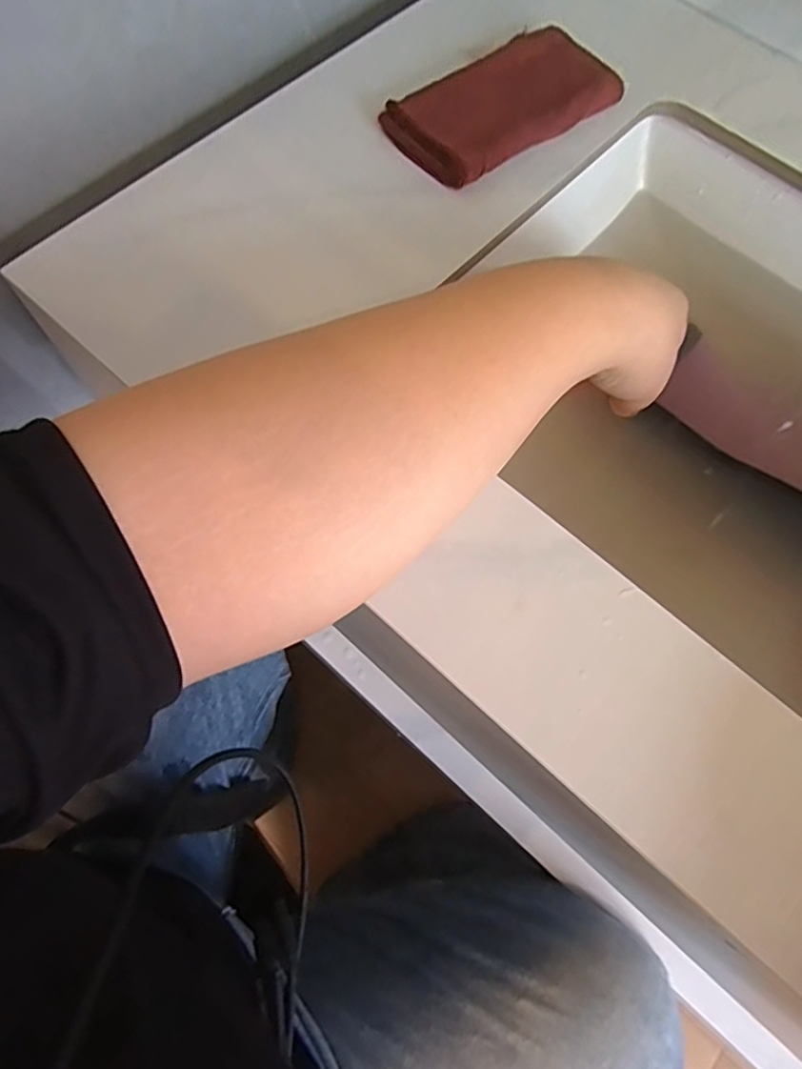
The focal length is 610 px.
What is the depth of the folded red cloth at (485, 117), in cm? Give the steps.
Opposite edges: (402, 154), (596, 57)
Real span ~ 13.6 cm
Span in pixels = sqrt((596 - 402)**2 + (154 - 57)**2) = 217 px
Distance from the camera = focal length * real span / span in pixels = 610 * 13.6 / 217 = 38.2 cm
